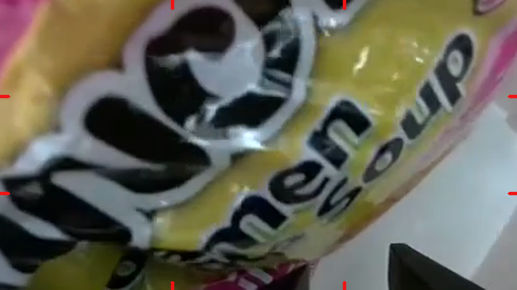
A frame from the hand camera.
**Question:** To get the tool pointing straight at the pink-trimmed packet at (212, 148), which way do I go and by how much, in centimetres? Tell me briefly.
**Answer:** 2.2 cm left and 4.2 cm up, then it's aligned.

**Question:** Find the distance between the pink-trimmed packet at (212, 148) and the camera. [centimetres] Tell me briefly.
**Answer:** Close to 5.3 cm.

